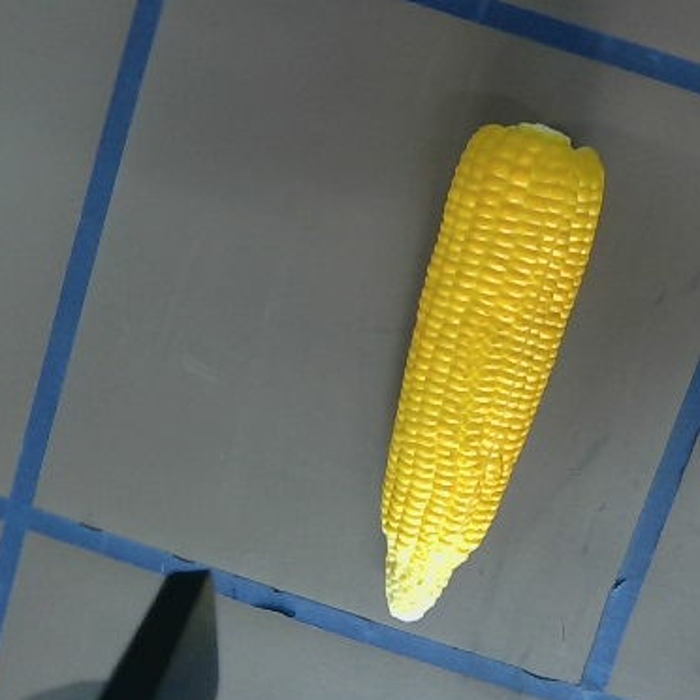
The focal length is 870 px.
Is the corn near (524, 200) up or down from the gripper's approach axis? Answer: It's up in the gripper's frame.
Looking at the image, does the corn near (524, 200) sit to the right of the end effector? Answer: Yes.
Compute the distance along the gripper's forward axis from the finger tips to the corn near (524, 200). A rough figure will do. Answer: I'd say 5 in.
